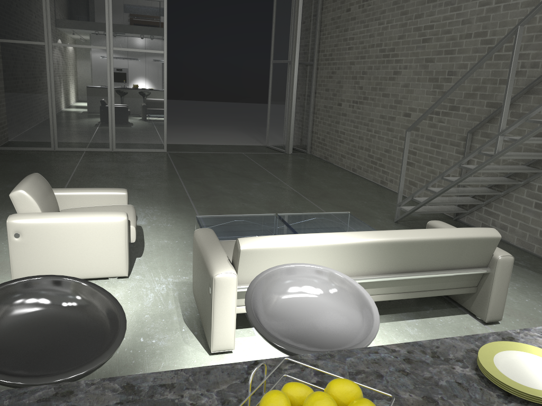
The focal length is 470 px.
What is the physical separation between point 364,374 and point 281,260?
5.66 feet

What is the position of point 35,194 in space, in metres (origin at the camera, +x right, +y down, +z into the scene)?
(-1.79, -0.06, 3.57)

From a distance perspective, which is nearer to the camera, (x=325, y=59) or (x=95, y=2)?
(x=95, y=2)

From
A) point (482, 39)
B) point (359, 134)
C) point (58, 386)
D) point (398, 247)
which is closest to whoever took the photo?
point (58, 386)

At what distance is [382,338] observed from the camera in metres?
3.07

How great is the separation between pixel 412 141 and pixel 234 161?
3.67 m

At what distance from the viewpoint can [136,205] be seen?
5789 millimetres

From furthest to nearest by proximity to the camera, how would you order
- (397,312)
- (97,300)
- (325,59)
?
(325,59), (397,312), (97,300)

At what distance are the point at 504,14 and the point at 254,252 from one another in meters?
4.39

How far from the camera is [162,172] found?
7.83 metres

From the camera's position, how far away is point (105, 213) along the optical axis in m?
3.57

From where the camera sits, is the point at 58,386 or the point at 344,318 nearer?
the point at 58,386

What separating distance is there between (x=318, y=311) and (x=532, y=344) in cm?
68

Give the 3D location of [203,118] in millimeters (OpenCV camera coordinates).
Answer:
(-2623, -3281, 18242)

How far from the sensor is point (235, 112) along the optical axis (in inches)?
891

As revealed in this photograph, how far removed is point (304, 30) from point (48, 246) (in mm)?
8617

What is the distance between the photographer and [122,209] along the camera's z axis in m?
4.15

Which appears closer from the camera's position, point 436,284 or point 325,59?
point 436,284

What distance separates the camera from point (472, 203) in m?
5.42

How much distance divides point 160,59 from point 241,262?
772cm

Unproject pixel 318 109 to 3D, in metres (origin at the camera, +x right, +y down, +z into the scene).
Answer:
(1.04, -2.07, 10.35)

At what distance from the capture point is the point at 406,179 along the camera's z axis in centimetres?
709

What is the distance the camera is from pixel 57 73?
8939 millimetres
